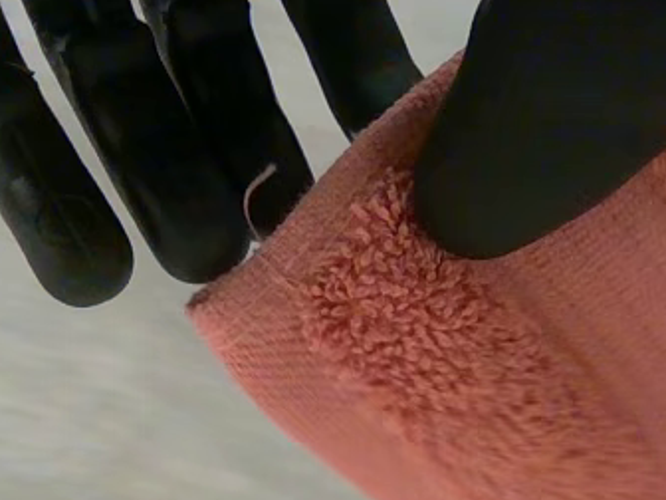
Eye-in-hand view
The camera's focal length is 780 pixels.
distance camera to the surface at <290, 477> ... 53.7 centimetres
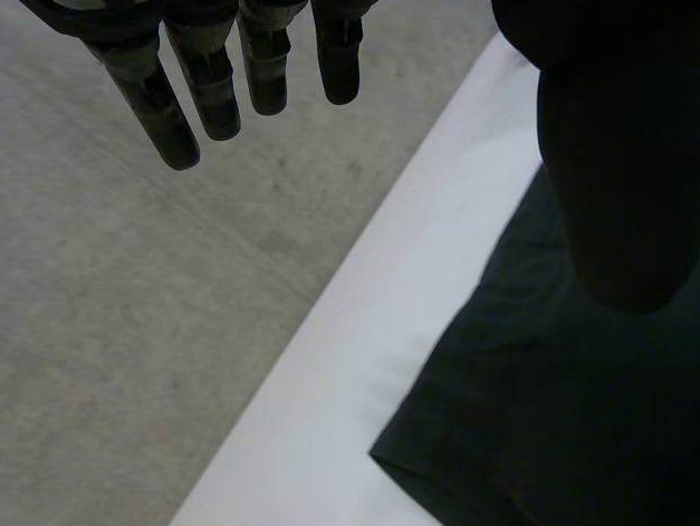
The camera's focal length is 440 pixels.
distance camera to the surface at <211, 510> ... 49.4 centimetres
